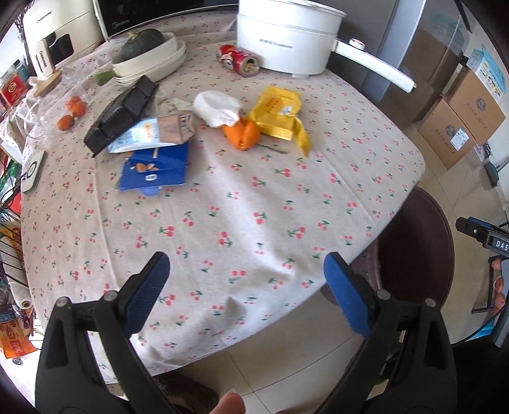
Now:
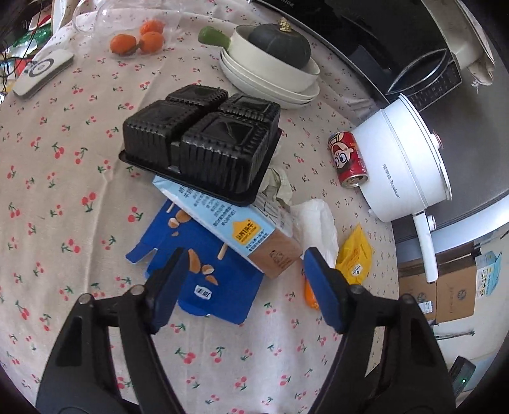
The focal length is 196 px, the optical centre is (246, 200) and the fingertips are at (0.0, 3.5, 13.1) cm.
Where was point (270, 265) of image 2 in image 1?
[171, 135]
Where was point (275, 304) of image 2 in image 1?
[212, 163]
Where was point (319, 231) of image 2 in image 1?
[206, 104]
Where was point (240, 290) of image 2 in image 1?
[175, 166]
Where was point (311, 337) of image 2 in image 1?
[264, 172]
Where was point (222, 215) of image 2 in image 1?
[136, 134]
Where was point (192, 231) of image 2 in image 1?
[136, 156]
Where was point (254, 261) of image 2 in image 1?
[166, 141]
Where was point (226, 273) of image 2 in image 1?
[161, 161]
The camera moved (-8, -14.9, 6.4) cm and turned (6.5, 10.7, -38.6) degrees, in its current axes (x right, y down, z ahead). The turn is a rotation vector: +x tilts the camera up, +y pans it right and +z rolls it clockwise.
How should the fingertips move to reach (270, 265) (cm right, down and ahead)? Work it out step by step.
Match in image 1: (171, 135)
Lens distortion: too large to triangulate
Estimated depth: about 13.6 cm
Right of the camera: about 1.8 cm
Down from the camera: about 4.7 cm
From the fingertips = (right, down, depth) - fingertips = (1.8, 4.7, 13.6) - (0.0, 3.5, 13.1) = (1.8, 1.2, 0.5) cm
Between the fingers? maybe
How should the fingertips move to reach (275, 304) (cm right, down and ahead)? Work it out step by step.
Match in image 1: (212, 163)
Lens distortion: too large to triangulate
Estimated depth: about 16.6 cm
Right of the camera: about 2.8 cm
Down from the camera: about 9.9 cm
From the fingertips = (right, down, depth) - fingertips = (2.8, 9.9, 16.6) - (0.0, 3.5, 13.1) = (2.8, 6.4, 3.5) cm
Between the fingers? no
